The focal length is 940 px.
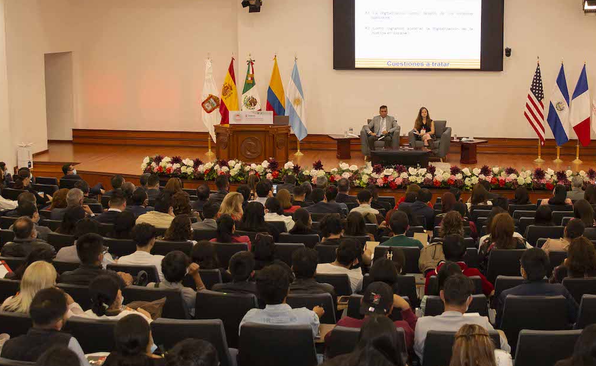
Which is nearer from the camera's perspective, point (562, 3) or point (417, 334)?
point (417, 334)

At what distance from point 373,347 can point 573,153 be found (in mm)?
15705

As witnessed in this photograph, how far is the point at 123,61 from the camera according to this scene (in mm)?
21360

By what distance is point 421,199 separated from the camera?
10.9 m

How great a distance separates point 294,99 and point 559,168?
548cm

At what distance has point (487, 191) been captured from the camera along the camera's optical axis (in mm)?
11291

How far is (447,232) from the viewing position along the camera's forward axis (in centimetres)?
808

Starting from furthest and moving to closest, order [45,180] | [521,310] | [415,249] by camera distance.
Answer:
[45,180] → [415,249] → [521,310]

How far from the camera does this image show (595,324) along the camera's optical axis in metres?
4.74

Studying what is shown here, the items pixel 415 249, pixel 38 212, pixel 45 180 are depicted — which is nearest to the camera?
pixel 415 249

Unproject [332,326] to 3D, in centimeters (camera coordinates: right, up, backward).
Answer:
(22, -89, -582)

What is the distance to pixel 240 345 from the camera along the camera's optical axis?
542cm

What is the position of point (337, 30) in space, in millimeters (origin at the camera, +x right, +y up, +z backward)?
(855, 3234, -19910)

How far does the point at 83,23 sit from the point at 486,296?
1629cm

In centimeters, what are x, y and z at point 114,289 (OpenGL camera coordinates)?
(-111, -65, -584)

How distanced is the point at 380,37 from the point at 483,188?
9301mm

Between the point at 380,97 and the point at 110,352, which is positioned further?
the point at 380,97

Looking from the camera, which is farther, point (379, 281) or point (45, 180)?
point (45, 180)

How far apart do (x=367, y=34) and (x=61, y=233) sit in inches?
477

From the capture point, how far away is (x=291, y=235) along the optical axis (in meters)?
8.72

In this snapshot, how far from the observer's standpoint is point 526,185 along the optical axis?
13790 mm

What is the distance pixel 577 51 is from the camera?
19190 millimetres

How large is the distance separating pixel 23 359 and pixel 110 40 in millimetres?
17117
